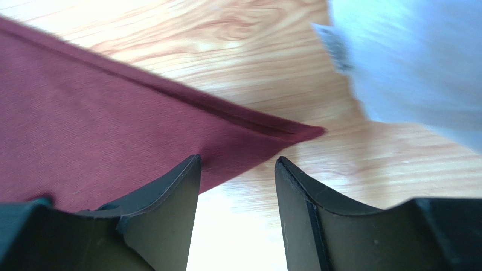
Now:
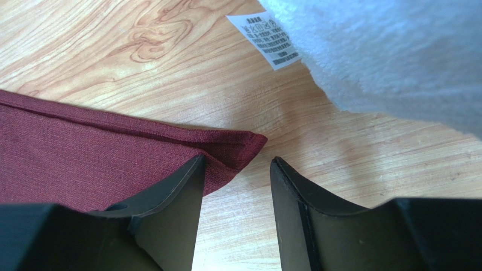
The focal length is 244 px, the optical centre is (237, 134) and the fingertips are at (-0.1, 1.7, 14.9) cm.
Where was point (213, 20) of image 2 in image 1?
[304, 12]
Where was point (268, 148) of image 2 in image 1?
[330, 137]
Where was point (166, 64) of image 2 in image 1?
[250, 45]
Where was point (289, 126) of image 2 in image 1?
[355, 119]
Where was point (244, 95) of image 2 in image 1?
[318, 85]
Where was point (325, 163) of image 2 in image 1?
[380, 158]
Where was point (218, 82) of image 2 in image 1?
[296, 70]
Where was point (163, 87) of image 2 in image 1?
[242, 66]
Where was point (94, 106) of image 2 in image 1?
[167, 74]
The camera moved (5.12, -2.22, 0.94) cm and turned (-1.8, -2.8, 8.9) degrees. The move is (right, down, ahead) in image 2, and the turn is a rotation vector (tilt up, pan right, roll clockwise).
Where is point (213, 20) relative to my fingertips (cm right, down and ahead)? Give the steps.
Same point in image 1: (304, 12)
Lens distortion: small
Without the rotation = (304, 12) rotated by (1.8, 2.8, -8.9) degrees = (297, -10)
Parallax in x = 297 - 213 = 84 px
Pixels from centre = 297 - 237 = 60 px
Depth = (focal length * move right - pixels from centre * move ahead) / parallax = (244 * 5.12 - 60 * 0.94) / 84 = (1249.28 - 56.4) / 84 = 1192.88 / 84 = 14.2 cm
Right of the camera = (x - centre x) * depth / focal length = (213 - 237) * 14.2 / 244 = -1.4 cm
Down from the camera = (y - centre y) * depth / focal length = (20 - 134) * 14.2 / 244 = -6.6 cm
From the fingertips = (right, down, depth) - fingertips = (-1.4, -6.6, 14.2) - (-0.1, 1.7, 14.9) = (-1.3, -8.3, -0.7) cm
Would closing now pinch that exact spot? no
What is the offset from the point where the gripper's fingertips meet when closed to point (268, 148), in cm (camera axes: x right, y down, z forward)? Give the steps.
Same point in image 1: (330, 137)
Lens distortion: small
Without the rotation = (330, 137) rotated by (1.8, 2.8, -8.9) degrees = (343, 114)
Parallax in x = 343 - 268 = 75 px
Pixels from centre = 343 - 237 = 106 px
Depth = (focal length * move right - pixels from centre * move ahead) / parallax = (244 * 5.12 - 106 * 0.94) / 75 = (1249.28 - 99.64) / 75 = 1149.64 / 75 = 15.3 cm
Right of the camera = (x - centre x) * depth / focal length = (268 - 237) * 15.3 / 244 = 1.9 cm
Down from the camera = (y - centre y) * depth / focal length = (148 - 134) * 15.3 / 244 = 0.9 cm
From the fingertips = (right, down, depth) - fingertips = (1.9, 0.9, 15.3) - (-0.1, 1.7, 14.9) = (2.0, -0.8, 0.4) cm
Would closing now pinch that exact spot? maybe
